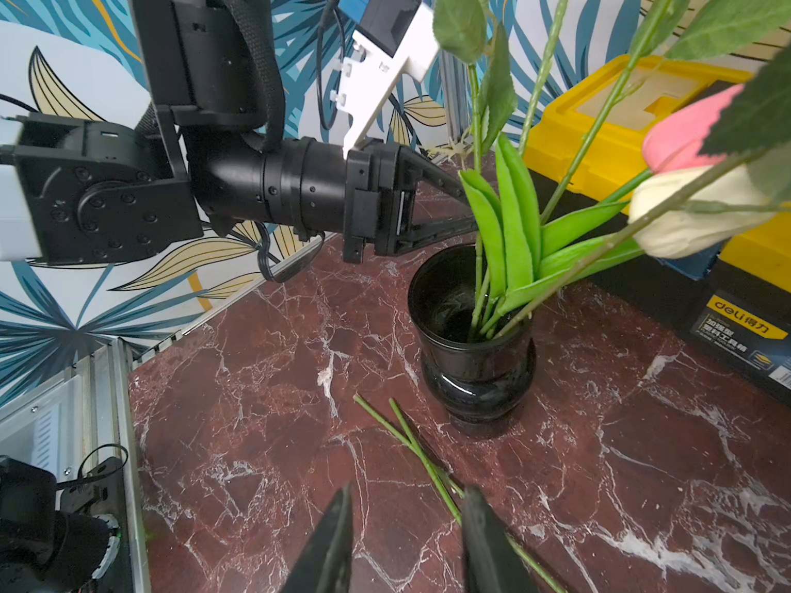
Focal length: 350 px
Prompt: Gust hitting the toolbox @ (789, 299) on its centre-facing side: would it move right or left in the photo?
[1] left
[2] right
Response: [2] right

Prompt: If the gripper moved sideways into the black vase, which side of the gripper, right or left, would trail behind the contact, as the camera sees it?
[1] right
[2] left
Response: [2] left

